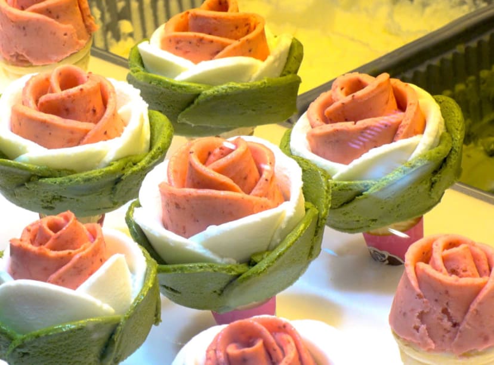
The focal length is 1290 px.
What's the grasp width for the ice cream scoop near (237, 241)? roughly 7.7 centimeters
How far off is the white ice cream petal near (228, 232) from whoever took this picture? roughly 56.8 centimeters
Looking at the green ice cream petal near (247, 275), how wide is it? roughly 7.9 centimeters
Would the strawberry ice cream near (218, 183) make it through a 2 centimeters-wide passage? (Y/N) N
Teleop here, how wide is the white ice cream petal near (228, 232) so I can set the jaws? roughly 7.2 centimeters
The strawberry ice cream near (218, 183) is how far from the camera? roughly 57.1 centimeters
